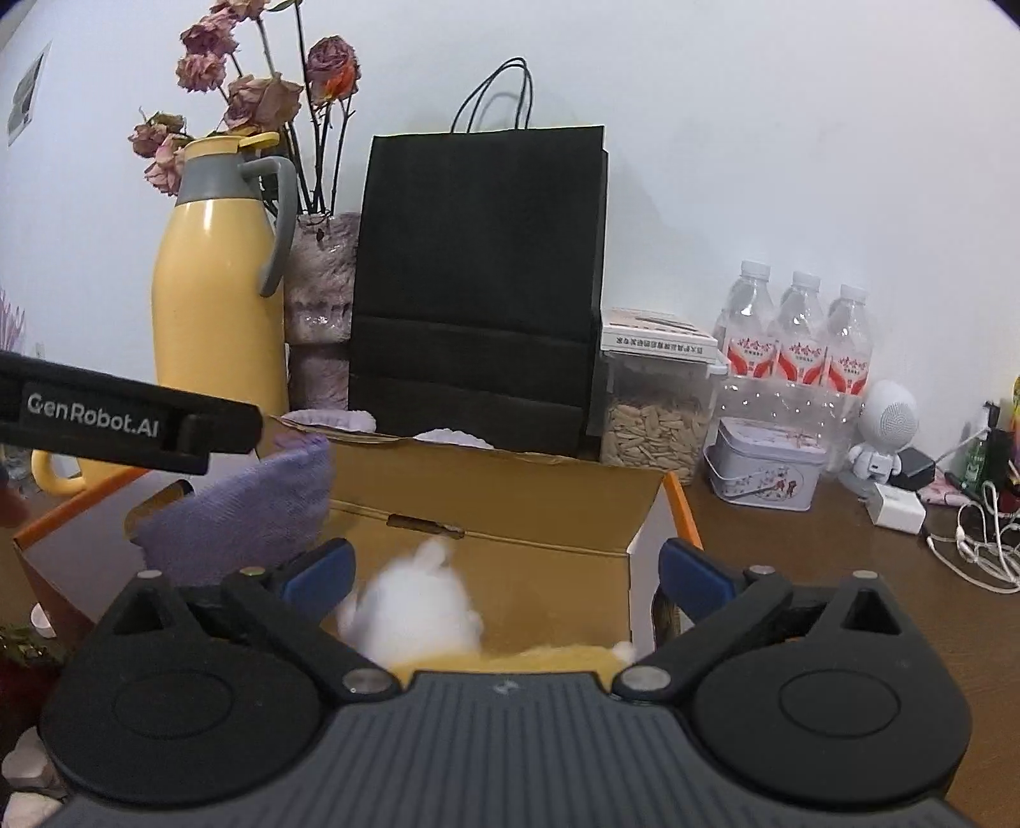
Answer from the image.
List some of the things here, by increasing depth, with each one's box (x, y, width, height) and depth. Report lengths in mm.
1. cardboard box: [298, 428, 402, 227], 323 mm
2. dried rose: [307, 36, 54, 70], 326 mm
3. dried rose: [224, 73, 78, 59], 345 mm
4. yellow thermos jug: [152, 133, 146, 282], 347 mm
5. dried rose: [145, 134, 45, 62], 358 mm
6. white astronaut figurine: [847, 380, 72, 103], 404 mm
7. clear plastic bottle: [823, 284, 50, 112], 416 mm
8. clear plastic jar: [601, 353, 126, 130], 421 mm
9. clear plastic bottle: [769, 271, 58, 114], 438 mm
10. black paper bag: [349, 127, 259, 327], 438 mm
11. clear plastic bottle: [714, 261, 61, 116], 446 mm
12. stone vase: [284, 213, 76, 197], 469 mm

